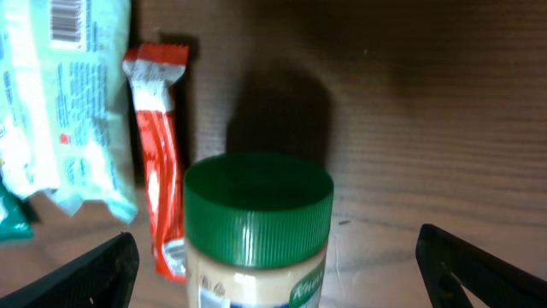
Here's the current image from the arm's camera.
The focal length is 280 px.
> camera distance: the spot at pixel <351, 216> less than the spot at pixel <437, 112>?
no
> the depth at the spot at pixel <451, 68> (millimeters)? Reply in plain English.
132 mm, roughly.
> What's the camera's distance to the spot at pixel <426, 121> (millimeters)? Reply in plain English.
Approximately 141 mm.
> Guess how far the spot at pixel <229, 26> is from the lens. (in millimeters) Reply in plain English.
Roughly 138 mm from the viewpoint.
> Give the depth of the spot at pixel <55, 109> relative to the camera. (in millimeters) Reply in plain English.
Roughly 134 mm from the viewpoint.
